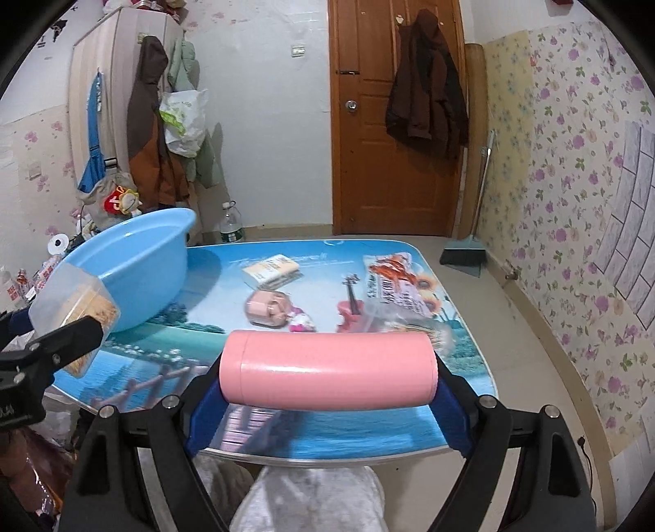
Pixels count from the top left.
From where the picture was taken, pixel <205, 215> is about 1.7 m away.
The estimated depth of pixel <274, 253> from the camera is 0.4 m.
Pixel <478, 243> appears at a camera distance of 1.3 m.
